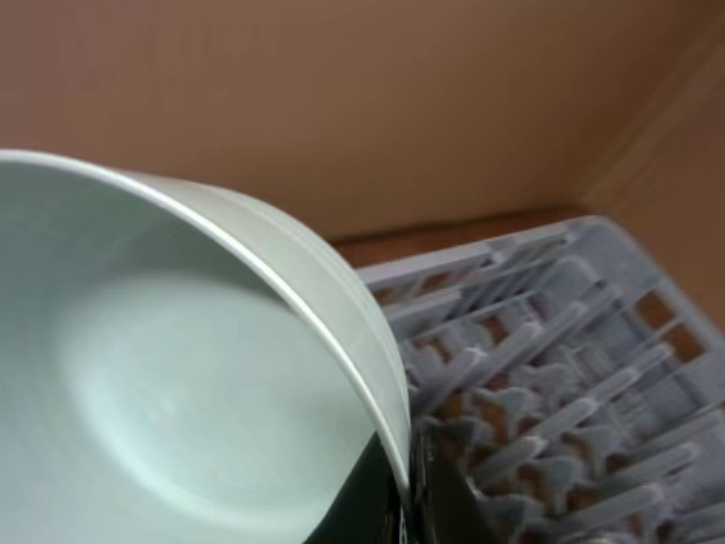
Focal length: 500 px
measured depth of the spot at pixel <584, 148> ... 52.8 centimetres
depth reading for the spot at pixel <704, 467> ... 35.8 centimetres
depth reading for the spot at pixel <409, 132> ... 35.5 centimetres
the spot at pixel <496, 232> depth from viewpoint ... 52.4 centimetres
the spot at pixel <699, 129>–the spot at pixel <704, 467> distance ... 36.7 centimetres
